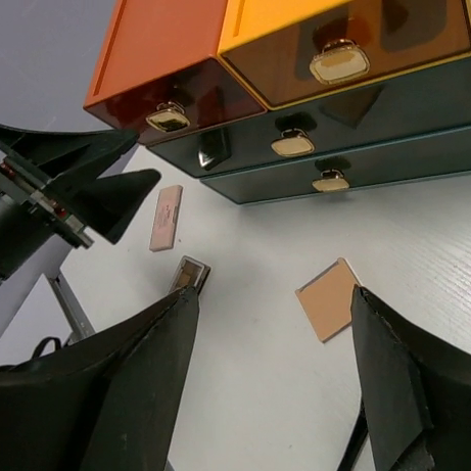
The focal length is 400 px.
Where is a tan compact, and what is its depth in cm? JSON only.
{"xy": [330, 299], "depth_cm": 43.4}
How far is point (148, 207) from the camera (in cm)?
67.7
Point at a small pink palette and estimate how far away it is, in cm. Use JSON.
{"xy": [166, 217], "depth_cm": 63.4}
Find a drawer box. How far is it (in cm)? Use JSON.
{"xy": [373, 112], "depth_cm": 32.8}
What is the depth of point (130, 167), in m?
0.75
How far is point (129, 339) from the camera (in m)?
0.09
